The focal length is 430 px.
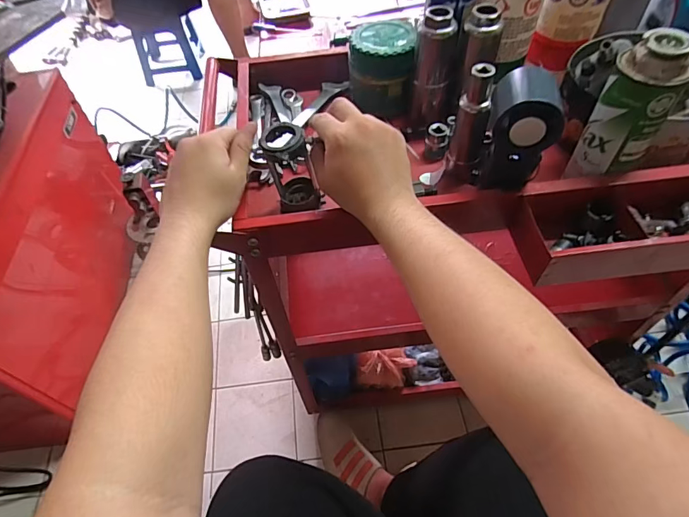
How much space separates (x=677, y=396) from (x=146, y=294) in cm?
126.7

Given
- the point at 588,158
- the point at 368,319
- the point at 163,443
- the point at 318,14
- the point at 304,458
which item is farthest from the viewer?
the point at 318,14

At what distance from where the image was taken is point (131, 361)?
259 mm

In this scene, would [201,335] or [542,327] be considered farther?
[201,335]

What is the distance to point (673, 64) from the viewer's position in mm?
409

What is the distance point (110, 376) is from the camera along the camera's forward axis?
0.248 m

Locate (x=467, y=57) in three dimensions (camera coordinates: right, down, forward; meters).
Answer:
(0.158, -0.259, 0.577)

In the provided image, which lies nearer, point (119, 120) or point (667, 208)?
point (667, 208)

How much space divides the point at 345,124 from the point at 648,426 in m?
0.337

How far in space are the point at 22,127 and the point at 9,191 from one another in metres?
0.179

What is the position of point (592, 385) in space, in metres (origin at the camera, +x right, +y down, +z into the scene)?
(0.125, 0.065, 0.220)

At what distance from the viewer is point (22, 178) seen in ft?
2.947

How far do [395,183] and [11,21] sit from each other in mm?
935

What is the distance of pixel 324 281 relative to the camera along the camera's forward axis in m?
0.863

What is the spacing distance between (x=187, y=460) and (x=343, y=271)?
0.633 metres

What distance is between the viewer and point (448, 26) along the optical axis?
0.545m

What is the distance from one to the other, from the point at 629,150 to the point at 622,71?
8.4 centimetres

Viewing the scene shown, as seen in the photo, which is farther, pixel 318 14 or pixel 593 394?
pixel 318 14

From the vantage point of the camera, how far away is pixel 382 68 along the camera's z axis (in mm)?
614

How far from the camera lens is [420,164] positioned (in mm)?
599

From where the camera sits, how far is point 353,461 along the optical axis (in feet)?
2.873

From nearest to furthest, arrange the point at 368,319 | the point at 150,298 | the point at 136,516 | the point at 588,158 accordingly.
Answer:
the point at 136,516, the point at 150,298, the point at 588,158, the point at 368,319

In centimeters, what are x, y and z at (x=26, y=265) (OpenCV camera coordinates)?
(-100.0, 2.3, 132.0)
